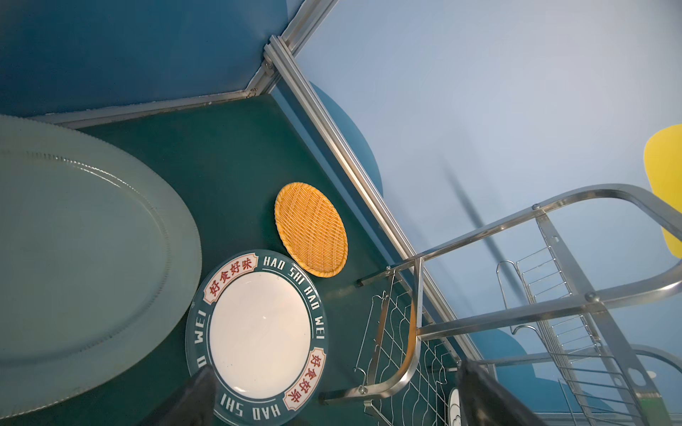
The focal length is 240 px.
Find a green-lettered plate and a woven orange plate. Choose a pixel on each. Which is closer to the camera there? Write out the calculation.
Green-lettered plate: pixel (258, 332), depth ≈ 29.6 cm
Woven orange plate: pixel (311, 228), depth ≈ 44.3 cm
Compare the depths: 29.6 < 44.3
Closer to the camera: green-lettered plate
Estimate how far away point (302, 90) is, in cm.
46.5
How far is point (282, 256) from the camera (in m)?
0.35
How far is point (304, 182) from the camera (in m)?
0.48
